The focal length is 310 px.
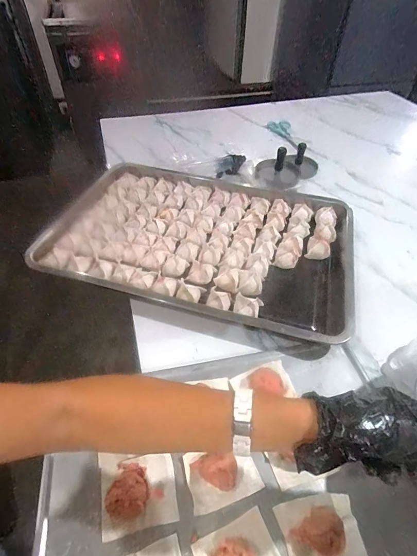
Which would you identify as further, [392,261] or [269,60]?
[269,60]

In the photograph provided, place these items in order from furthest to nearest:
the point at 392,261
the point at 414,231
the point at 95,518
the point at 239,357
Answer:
the point at 414,231 → the point at 392,261 → the point at 239,357 → the point at 95,518

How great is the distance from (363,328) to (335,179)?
478 mm

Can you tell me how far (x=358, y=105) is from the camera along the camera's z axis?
117.1cm

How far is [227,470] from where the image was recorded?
0.365 m

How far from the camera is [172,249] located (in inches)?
24.59

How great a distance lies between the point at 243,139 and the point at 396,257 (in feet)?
2.086

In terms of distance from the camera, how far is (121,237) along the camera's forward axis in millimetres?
627

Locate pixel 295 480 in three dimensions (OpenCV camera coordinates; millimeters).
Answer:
(107, 248, 384)

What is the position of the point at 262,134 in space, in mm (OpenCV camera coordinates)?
(178, -476, 1033)

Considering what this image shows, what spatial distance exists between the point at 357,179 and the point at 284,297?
49.2 centimetres

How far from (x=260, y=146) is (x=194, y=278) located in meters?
0.641

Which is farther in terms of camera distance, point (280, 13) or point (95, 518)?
point (280, 13)

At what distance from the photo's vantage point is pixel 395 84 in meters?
1.929

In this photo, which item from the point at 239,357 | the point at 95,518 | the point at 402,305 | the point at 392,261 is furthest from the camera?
the point at 392,261

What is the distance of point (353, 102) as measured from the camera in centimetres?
118.0

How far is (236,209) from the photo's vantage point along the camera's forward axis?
0.691m

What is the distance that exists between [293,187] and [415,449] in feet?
2.145

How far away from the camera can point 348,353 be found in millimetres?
497

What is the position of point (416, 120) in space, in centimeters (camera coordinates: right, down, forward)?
(75.4, -57.3, 113.4)

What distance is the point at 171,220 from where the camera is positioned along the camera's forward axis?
26.25 inches

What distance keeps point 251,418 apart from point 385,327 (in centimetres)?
38.9

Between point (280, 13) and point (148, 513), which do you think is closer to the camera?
point (148, 513)
